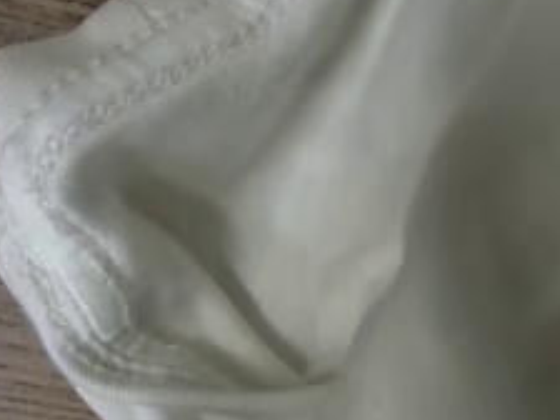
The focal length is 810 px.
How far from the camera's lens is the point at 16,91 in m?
0.106

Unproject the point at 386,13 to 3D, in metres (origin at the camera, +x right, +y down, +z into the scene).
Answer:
(0.014, -0.026, 0.106)

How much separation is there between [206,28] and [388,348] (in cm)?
5.0

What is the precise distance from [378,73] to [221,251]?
0.105ft

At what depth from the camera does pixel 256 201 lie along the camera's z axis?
11.4cm

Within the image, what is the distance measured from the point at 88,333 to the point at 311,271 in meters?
0.030

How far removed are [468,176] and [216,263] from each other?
0.037 meters

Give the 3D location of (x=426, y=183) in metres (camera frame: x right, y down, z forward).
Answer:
(0.020, -0.004, 0.112)

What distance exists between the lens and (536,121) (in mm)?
110

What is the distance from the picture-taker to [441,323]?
4.53 inches

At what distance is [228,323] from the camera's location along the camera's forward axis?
0.116m

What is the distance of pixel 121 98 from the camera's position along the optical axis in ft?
0.341

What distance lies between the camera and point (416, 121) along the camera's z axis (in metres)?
0.110

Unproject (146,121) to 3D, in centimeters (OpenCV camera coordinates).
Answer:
(-1.5, -1.1, 10.5)

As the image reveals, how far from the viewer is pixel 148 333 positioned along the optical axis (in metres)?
0.113

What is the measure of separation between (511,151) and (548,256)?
1.6cm

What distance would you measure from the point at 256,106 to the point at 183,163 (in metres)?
0.012

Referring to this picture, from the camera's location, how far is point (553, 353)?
11.6cm
